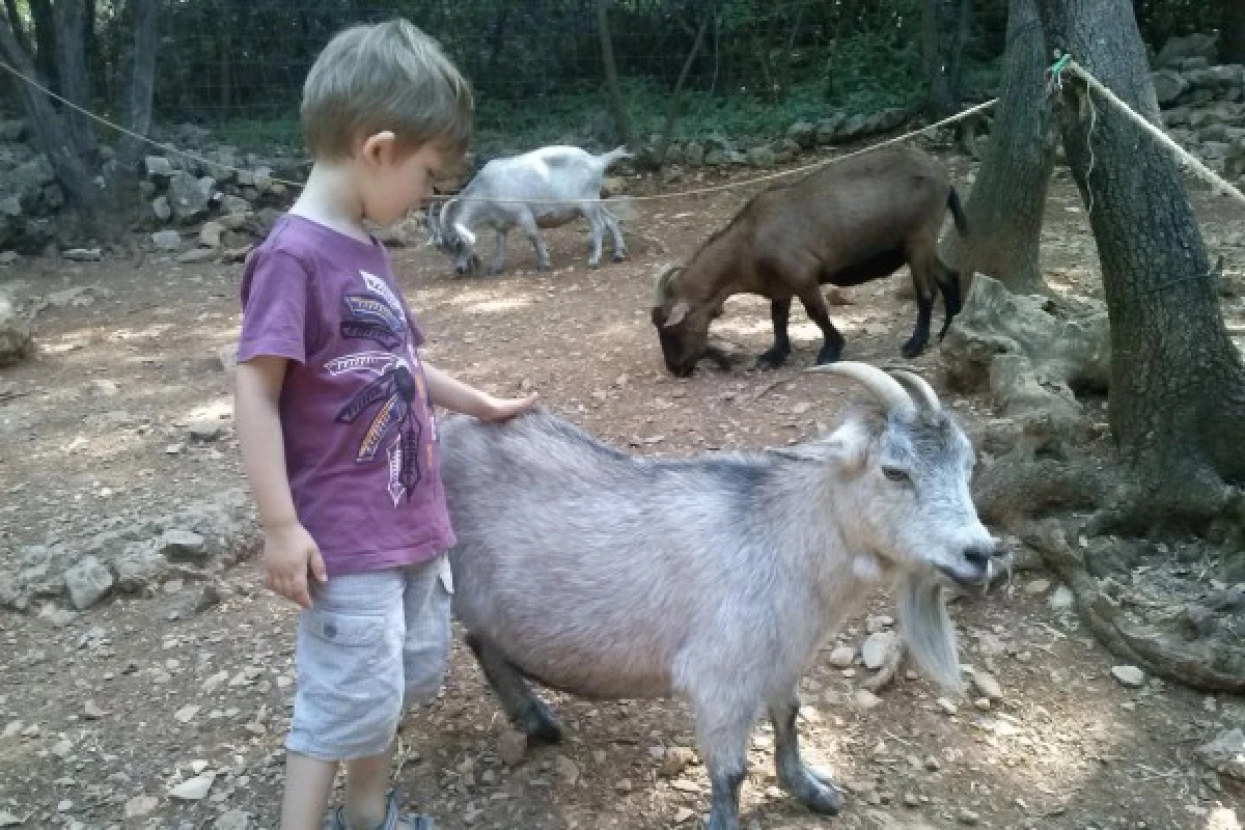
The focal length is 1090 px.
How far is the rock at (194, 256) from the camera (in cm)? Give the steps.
Edge pixels: (175, 257), (217, 253)
Real size ≈ 33.4 cm
Size in the image = √((217 − 175)² + (257 − 253)²) = 42 px
Distance from the camera = focal length × real size / size in the image = 1090 × 33.4 / 42 = 866.8 cm
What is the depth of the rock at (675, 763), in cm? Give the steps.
Edge pixels: (661, 760), (695, 760)
Real size ≈ 8.7 cm
Size in the image = 695 − 661 = 34 px
Distance from the camera = focal length × real size / size in the image = 1090 × 8.7 / 34 = 278.9 cm
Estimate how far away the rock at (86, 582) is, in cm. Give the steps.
Edge pixels: (68, 595), (109, 567)
Real size ≈ 15.7 cm
Size in the image = √((109 − 68)² + (595 − 567)²) = 50 px
Distance from the camera = focal length × real size / size in the image = 1090 × 15.7 / 50 = 342.3 cm
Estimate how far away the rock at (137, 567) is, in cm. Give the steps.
Edge pixels: (113, 566), (167, 566)
Real size ≈ 17.4 cm
Size in the image = 167 − 113 = 54 px
Distance from the camera = focal length × real size / size in the image = 1090 × 17.4 / 54 = 351.2 cm
